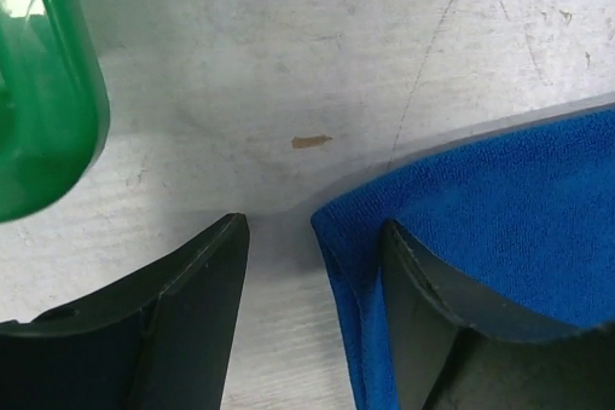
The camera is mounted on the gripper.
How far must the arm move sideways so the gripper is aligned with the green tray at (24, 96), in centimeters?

left: 4.0 cm

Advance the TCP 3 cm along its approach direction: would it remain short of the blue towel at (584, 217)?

no

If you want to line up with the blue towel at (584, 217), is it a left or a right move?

right

